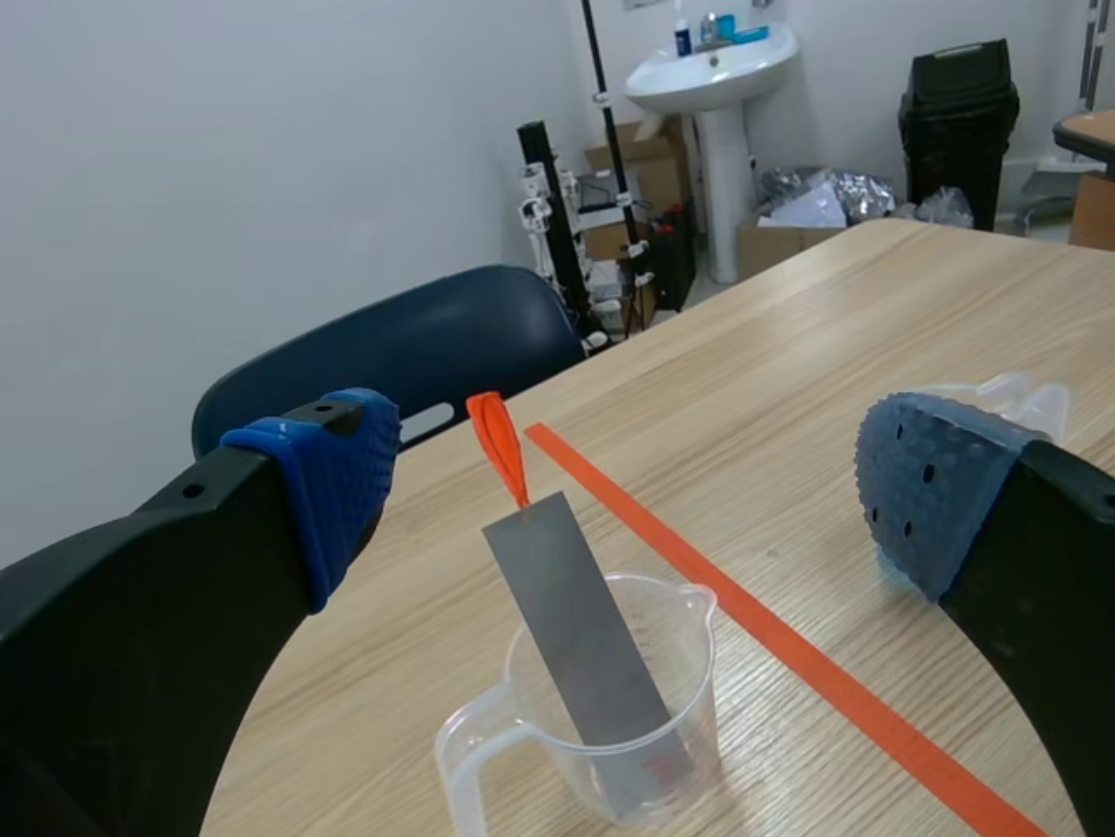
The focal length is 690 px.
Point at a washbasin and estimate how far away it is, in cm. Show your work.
Position in the image: (715, 79)
Edges: (625, 93), (796, 55)
Size in pixels = sqrt((796 - 625)^2 + (93 - 55)^2) = 175 px
Physical size: about 52.4 cm
Distance from the camera = focal length * physical size / size in pixels = 690 * 52.4 / 175 = 206.6 cm
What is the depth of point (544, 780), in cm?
35.0
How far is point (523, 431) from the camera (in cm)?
62.9
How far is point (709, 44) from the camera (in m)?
2.363
